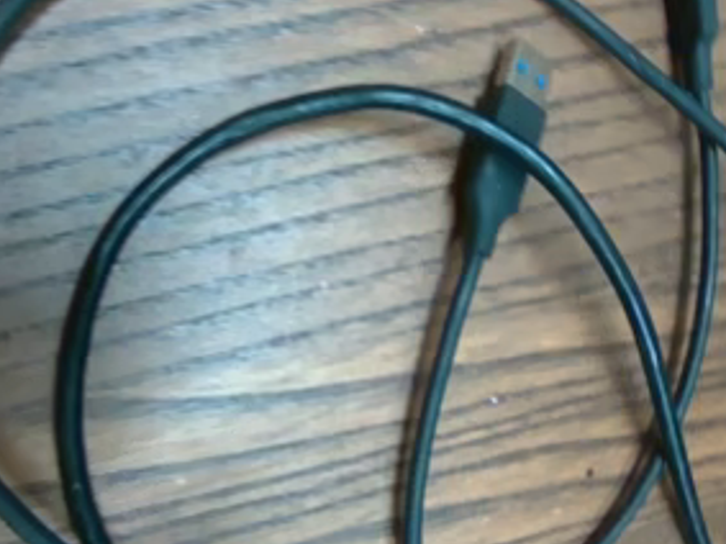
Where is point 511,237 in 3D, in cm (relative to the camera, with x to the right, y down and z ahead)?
(3.4, -0.8, 18.8)

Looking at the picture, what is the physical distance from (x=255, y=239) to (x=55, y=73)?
0.155ft

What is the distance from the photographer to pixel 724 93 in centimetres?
21.0

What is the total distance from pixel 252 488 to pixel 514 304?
0.231 feet

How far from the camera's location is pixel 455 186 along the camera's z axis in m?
0.184

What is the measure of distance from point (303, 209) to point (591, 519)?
0.325 ft

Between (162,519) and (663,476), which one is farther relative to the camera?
(663,476)

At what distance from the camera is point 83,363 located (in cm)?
15.6

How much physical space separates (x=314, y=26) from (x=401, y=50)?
0.76 inches

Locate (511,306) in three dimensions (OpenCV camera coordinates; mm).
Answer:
(34, 8, 187)

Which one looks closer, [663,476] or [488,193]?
[488,193]

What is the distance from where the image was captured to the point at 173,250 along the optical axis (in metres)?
0.164

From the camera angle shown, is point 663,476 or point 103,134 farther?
point 663,476

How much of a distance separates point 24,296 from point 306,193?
5.7 centimetres

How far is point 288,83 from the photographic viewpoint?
0.569 ft

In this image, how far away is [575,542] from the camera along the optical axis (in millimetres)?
190

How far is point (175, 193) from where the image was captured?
165 mm

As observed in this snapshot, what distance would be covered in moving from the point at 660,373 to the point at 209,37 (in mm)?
120

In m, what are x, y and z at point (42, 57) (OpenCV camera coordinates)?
(-0.058, -0.039, 0.159)

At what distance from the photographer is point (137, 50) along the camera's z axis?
0.539ft

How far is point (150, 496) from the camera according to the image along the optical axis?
160 mm
